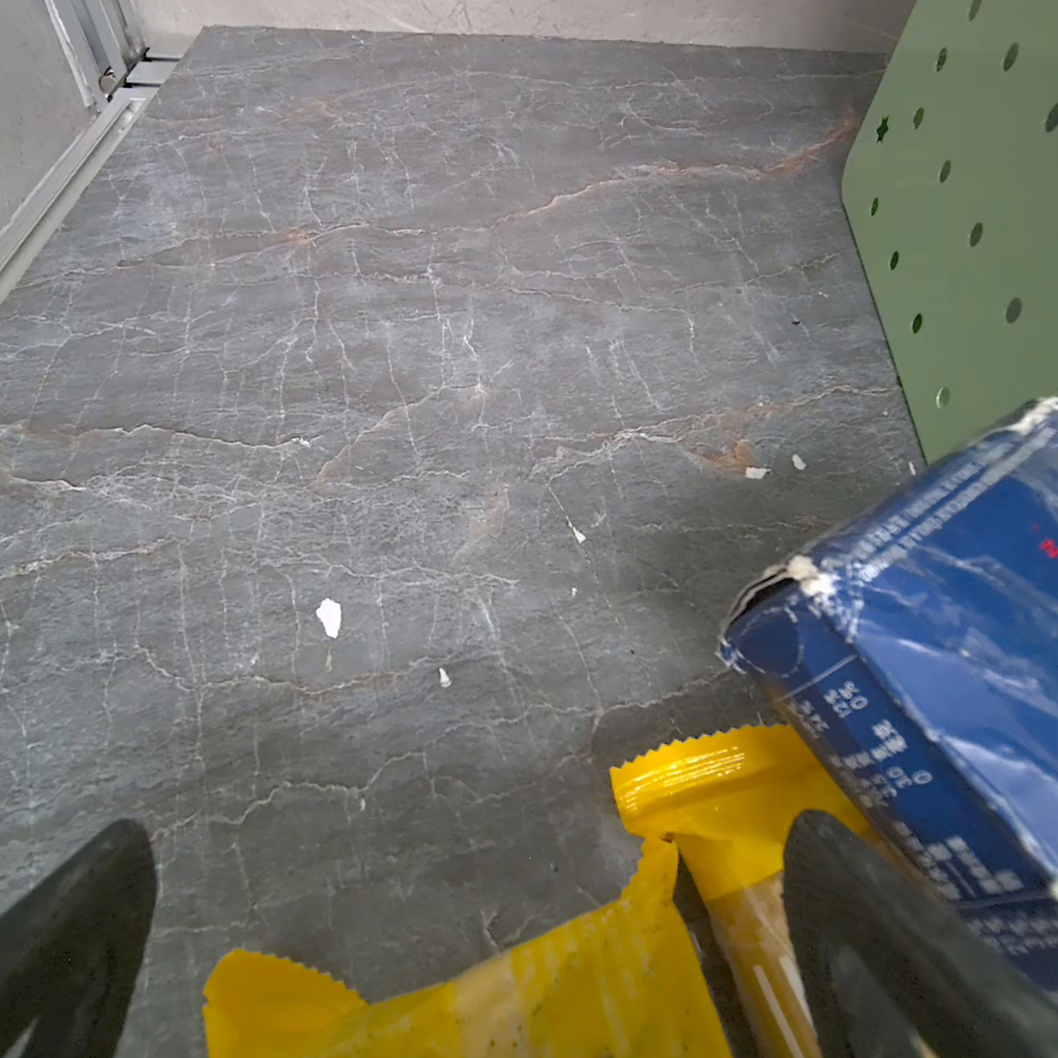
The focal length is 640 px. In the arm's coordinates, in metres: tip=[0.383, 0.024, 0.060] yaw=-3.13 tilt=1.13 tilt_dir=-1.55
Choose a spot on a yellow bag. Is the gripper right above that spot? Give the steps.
Yellow bag: pixel (581, 1015)
Where the gripper would land: (467, 916)
Offset right in the image ~ 0.019 m
Offset up in the image ~ -0.016 m
Image right, in the arm's axes = (cos(yaw), sin(yaw)) = (cos(-3.13), sin(-3.13)) = (-1.000, -0.012)
Image up, in the arm's axes = (-sin(yaw), cos(yaw)) = (0.012, -1.000)
Move = offset right * image right + offset up * image up = 0.019 * (-1.000, -0.012) + (-0.016) * (0.012, -1.000) = (-0.019, 0.016) m
Goal = tip + move = (0.383, 0.024) + (-0.019, 0.016) = (0.364, 0.040) m
Distance to move = sqrt((-0.019)**2 + 0.016**2) = 0.025 m
Lined up (within 0.02 m)? 0.025 >= 0.02, so no
